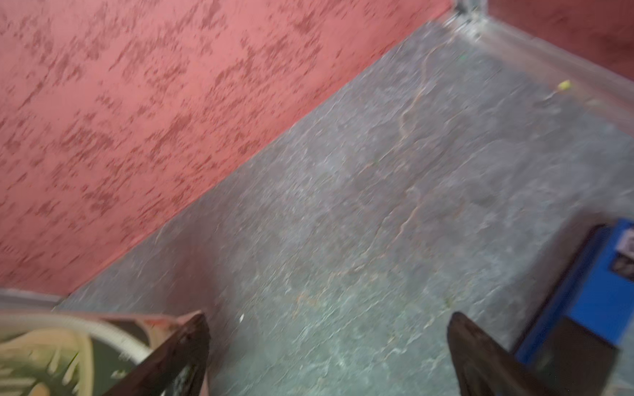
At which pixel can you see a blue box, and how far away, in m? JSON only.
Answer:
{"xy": [612, 279], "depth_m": 0.144}

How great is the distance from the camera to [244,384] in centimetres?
29.5

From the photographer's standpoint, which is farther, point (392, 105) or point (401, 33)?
point (401, 33)

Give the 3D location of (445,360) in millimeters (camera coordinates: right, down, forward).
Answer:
(109, 128, 206)

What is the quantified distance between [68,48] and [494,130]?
1.786 ft

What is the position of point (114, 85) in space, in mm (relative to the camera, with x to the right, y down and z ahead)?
(-305, -159, 372)

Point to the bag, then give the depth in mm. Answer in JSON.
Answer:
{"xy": [37, 362], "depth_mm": 202}

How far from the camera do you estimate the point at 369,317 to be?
0.253m

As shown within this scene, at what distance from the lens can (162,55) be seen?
359 mm

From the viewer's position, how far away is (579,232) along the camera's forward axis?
19.4 centimetres

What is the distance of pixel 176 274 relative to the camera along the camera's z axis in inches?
18.25

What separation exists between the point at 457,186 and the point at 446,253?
2.81 inches

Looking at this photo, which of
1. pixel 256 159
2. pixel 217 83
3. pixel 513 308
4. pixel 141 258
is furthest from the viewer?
pixel 141 258

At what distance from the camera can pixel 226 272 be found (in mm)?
395

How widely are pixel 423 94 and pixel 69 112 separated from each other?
0.536m

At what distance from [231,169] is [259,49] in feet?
0.812

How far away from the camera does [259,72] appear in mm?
411

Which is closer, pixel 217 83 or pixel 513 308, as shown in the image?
pixel 513 308

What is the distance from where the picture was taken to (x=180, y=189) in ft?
1.799
